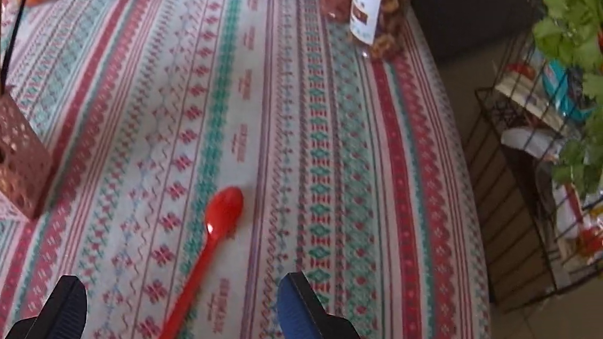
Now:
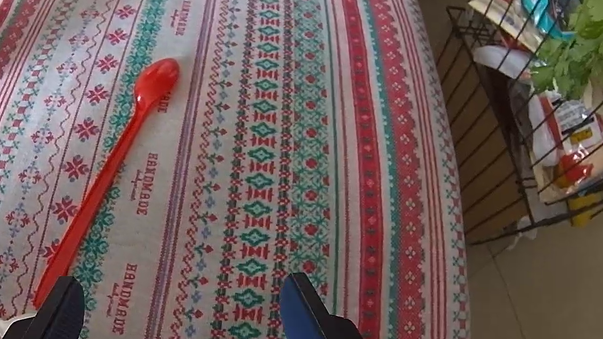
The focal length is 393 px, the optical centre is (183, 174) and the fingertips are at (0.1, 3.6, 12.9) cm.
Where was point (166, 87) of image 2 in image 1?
[232, 216]
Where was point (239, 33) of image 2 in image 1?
[294, 158]
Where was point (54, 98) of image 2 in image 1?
[129, 223]
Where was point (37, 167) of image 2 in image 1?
[119, 289]
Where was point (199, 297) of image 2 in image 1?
out of view
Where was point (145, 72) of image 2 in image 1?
[213, 201]
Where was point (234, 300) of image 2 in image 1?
out of view
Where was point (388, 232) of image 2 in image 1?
[426, 337]
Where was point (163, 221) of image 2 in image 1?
out of view
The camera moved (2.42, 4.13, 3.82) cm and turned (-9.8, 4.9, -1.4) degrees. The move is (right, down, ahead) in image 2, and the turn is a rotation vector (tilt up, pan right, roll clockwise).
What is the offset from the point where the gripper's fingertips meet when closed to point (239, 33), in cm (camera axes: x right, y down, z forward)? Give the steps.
Match in image 1: (294, 158)
Lens distortion: too large to triangulate
Estimated depth ≈ 28.5 cm
Right of the camera ≈ 4.3 cm
Down from the camera ≈ -10.8 cm
From the fingertips = (right, down, depth) − fingertips = (4.3, -10.8, 28.5) − (0.1, 3.6, 12.9) = (4.2, -14.4, 15.6) cm
Between the fingers? no
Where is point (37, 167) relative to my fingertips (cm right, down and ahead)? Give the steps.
Match in image 1: (119, 289)
Lens distortion: too large to triangulate
Estimated depth ≈ 25.2 cm
Right of the camera ≈ -9.8 cm
Down from the camera ≈ -0.5 cm
From the fingertips = (right, down, depth) − fingertips = (-9.8, -0.5, 25.2) − (0.1, 3.6, 12.9) = (-9.9, -4.1, 12.3) cm
Between the fingers? no
